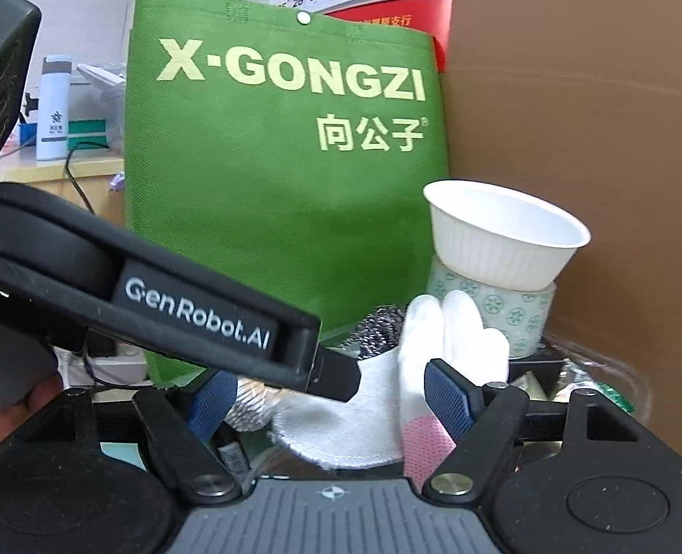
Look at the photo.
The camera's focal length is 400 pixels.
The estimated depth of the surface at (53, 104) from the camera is 54.2 cm.
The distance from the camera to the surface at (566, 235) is 24.8 cm.
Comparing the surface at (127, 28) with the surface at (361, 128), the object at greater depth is the surface at (127, 28).
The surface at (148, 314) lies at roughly 7.4 cm from the camera.
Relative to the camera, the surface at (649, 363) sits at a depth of 26.5 cm.
